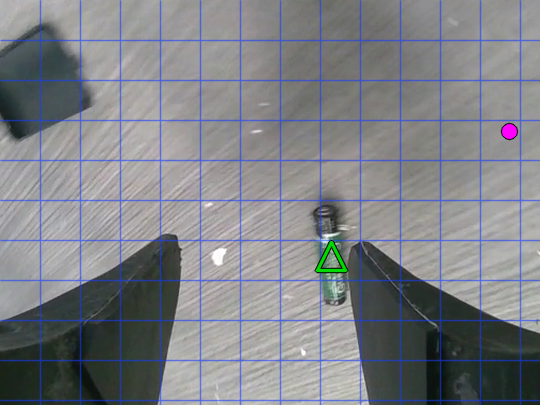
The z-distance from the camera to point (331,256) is 18.5 cm.
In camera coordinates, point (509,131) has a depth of 14.6 cm.
